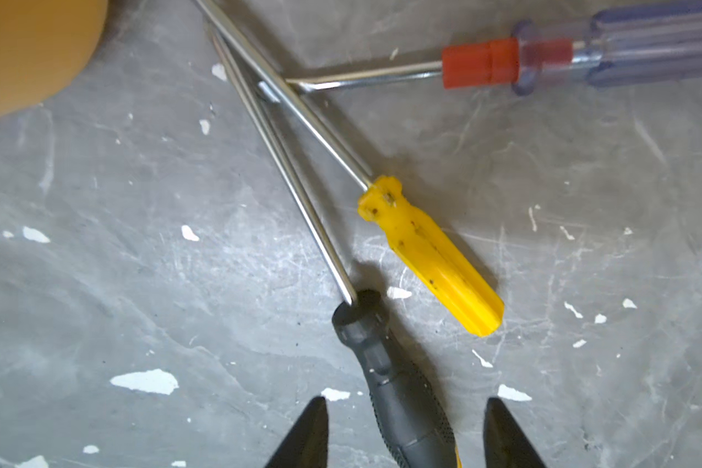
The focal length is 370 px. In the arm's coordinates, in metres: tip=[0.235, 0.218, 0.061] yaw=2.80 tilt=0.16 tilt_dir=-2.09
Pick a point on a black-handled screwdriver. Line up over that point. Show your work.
Black-handled screwdriver: at (396, 387)
Where the gripper would land: (389, 308)
Gap right in the picture ≈ 0.002 m
Gap up in the picture ≈ -0.025 m
Picture right, in the arm's axes = (cos(yaw), sin(yaw)) = (cos(2.80), sin(2.80)) = (-0.942, 0.335)
Picture up, in the arm's axes = (-sin(yaw), cos(yaw)) = (-0.335, -0.942)
Move = gap right * picture right + gap up * picture up = 0.002 * (-0.942, 0.335) + (-0.025) * (-0.335, -0.942) = (0.006, 0.024) m
Target = tip + move = (0.235, 0.218) + (0.006, 0.024) = (0.241, 0.242) m
Distance to move = sqrt(0.006^2 + 0.024^2) = 0.025 m
Lined up before moving (within 0.02 m)? 0.025 >= 0.02, so no
